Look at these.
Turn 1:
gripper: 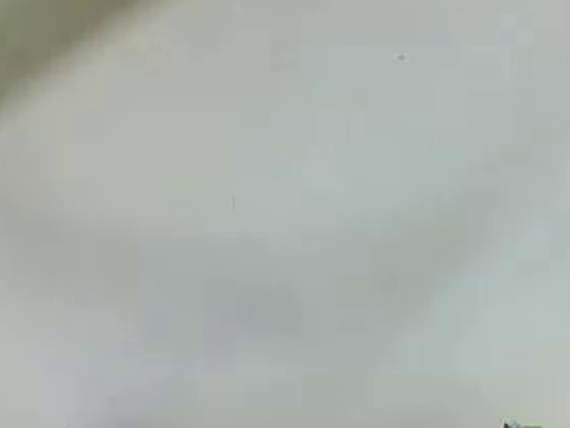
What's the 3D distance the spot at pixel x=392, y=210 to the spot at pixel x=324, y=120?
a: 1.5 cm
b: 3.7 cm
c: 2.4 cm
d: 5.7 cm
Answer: b
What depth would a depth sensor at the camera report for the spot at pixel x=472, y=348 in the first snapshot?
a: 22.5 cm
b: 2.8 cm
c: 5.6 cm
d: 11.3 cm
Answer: a
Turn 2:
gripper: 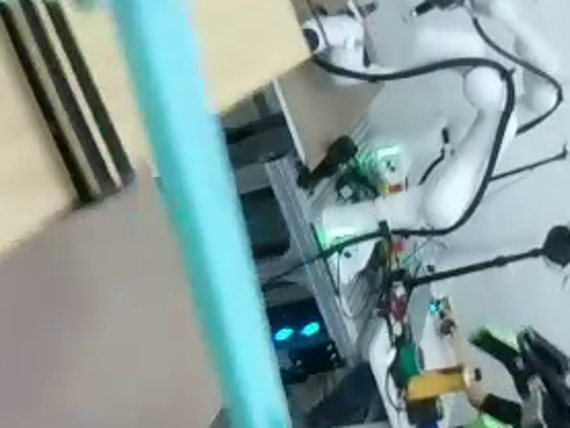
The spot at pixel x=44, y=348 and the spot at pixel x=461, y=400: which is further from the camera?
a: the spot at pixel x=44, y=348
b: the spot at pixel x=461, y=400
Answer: b
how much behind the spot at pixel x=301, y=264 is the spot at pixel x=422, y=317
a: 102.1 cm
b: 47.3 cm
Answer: b
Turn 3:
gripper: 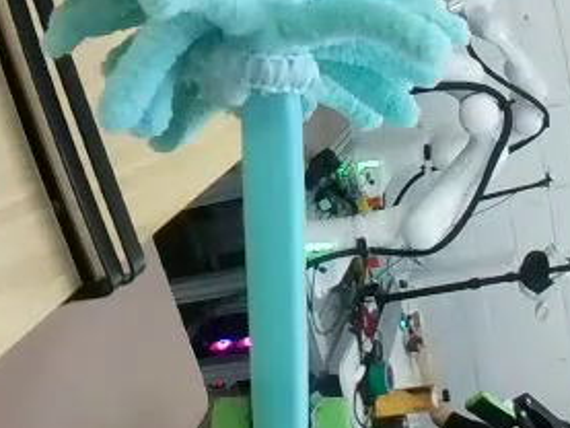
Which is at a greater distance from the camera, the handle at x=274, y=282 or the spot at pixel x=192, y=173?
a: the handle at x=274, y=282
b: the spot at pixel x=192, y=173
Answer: b
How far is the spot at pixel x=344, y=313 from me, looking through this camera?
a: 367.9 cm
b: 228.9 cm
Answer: b
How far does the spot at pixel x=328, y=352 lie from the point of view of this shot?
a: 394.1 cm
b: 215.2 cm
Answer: b
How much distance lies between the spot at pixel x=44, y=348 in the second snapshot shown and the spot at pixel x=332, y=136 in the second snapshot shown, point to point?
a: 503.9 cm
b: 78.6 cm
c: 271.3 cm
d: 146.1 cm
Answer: d
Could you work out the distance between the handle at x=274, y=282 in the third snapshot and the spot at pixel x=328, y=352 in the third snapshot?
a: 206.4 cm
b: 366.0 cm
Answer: a
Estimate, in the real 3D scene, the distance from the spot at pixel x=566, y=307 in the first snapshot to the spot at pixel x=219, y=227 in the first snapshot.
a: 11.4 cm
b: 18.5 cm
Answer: a
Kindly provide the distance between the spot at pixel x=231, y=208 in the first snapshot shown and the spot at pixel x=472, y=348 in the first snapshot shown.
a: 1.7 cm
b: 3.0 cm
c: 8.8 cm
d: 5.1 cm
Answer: c
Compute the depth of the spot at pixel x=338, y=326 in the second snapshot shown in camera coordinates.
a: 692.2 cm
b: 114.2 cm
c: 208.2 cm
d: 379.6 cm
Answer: c
